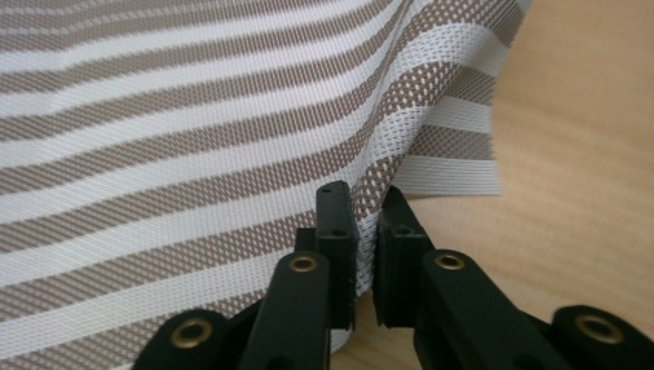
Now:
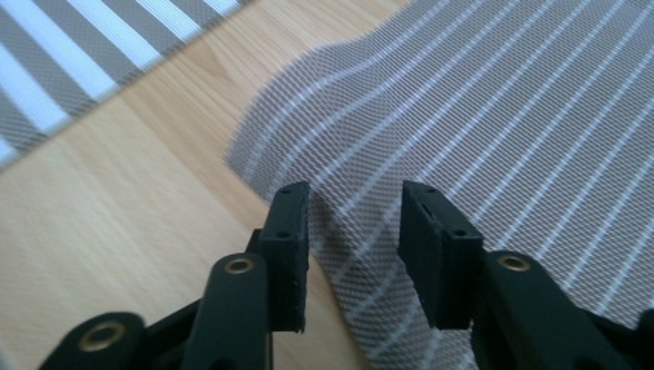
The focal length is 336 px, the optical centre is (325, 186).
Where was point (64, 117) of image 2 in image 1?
out of view
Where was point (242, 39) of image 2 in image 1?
out of view
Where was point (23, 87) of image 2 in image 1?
out of view
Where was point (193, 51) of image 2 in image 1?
out of view
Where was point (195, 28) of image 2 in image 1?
out of view
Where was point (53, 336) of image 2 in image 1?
out of view
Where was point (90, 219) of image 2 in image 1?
out of view
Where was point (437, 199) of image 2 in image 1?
on the gripper
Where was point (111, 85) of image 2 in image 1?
out of view
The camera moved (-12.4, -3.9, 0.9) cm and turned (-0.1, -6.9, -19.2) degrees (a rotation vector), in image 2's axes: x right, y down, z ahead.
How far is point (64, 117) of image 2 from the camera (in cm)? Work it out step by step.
Same point in image 1: out of view, so can't triangulate
Depth: about 13.7 cm
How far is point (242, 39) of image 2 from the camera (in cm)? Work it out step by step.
Same point in image 1: out of view, so can't triangulate
Depth: about 15.7 cm
